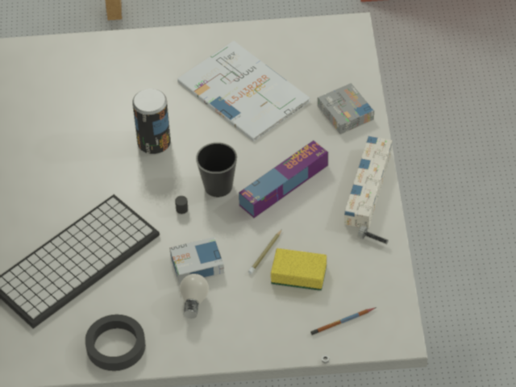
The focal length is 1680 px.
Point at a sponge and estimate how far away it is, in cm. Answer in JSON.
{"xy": [298, 269], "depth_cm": 301.3}
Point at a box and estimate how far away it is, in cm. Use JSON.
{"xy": [283, 179], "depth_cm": 313.9}
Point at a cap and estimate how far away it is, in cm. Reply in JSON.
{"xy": [181, 205], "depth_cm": 312.4}
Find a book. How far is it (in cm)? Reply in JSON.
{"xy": [243, 90], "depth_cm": 333.2}
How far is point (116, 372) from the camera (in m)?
2.921
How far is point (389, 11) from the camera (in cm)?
436.7
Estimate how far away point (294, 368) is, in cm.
291.9
